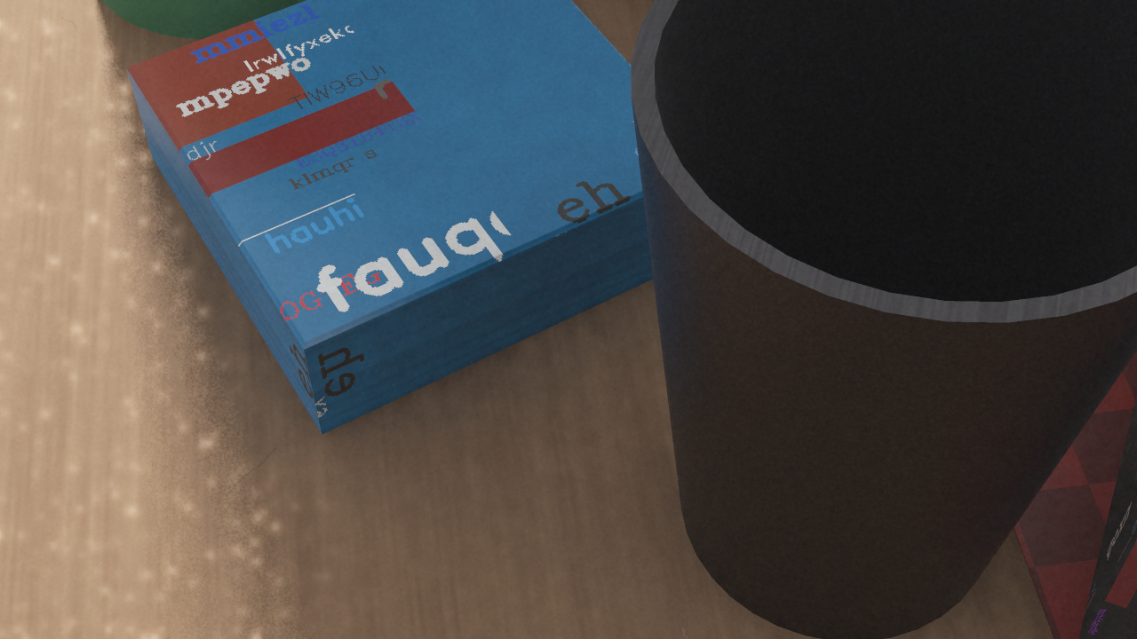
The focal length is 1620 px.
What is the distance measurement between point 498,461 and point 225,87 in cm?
9.0

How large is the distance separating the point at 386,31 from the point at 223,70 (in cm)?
3.3

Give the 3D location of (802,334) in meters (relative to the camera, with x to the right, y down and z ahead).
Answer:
(0.028, 0.002, 0.191)

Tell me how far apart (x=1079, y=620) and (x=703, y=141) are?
0.10m

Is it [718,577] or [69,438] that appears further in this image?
[69,438]

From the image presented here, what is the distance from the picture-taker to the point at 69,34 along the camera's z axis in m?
0.36

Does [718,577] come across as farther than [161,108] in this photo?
No

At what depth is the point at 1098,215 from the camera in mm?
235

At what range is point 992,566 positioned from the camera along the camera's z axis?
0.895 ft

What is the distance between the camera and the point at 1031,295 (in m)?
0.25

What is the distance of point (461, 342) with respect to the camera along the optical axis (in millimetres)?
292

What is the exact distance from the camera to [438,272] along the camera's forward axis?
0.914 ft

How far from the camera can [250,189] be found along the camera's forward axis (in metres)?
0.29

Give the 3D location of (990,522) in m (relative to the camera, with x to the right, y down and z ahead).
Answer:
(0.061, 0.029, 0.233)

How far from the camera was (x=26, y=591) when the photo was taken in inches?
10.63

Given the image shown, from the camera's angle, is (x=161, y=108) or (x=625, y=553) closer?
(x=625, y=553)

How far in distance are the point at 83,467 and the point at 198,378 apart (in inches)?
1.03

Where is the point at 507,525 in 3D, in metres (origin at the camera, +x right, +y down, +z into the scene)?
(-0.010, 0.036, 0.278)

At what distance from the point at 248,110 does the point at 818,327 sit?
151 mm

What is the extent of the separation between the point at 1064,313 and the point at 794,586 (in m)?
0.08

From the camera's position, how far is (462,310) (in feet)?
0.94
